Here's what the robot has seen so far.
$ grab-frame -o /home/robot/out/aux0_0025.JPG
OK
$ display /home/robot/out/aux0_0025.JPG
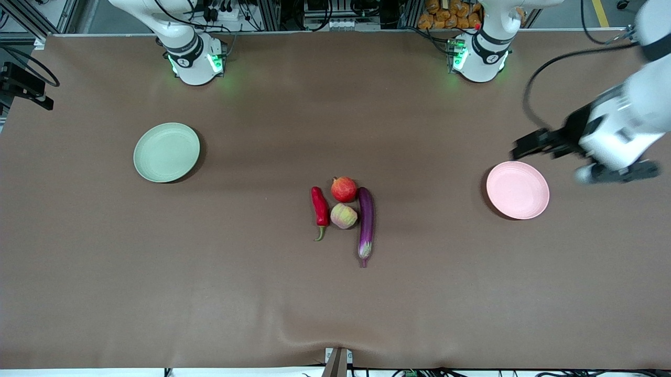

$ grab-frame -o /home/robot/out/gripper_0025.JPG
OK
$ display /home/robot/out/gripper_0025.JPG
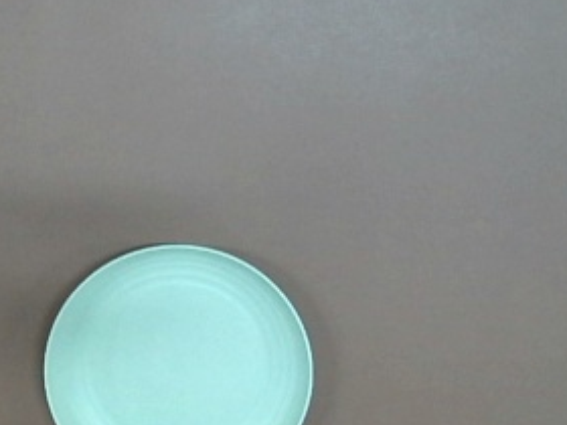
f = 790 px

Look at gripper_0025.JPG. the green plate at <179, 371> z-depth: 0.658 m
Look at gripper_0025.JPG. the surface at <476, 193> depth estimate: 0.662 m
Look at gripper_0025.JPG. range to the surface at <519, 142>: 0.659 m
